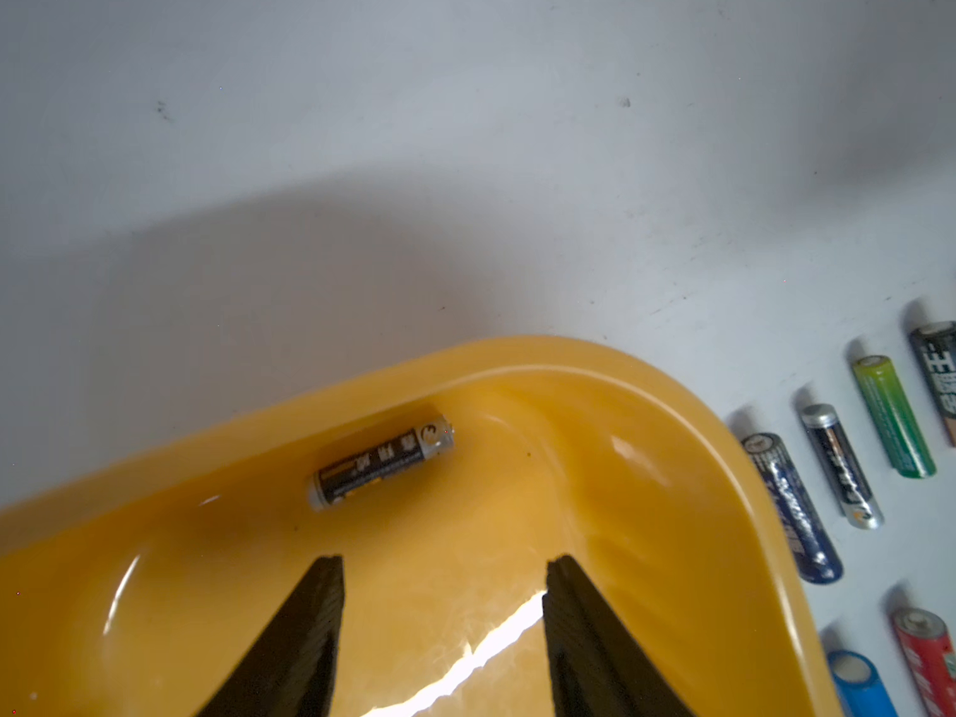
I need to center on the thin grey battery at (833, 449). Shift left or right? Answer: right
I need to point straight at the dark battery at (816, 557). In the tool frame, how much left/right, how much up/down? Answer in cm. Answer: right: 12.6 cm, down: 4.1 cm
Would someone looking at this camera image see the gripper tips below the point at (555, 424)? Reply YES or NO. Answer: YES
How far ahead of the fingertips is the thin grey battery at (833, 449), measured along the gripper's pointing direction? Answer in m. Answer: 0.054 m
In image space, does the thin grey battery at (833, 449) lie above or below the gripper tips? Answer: above
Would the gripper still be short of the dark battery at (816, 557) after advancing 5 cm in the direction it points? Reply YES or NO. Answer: NO
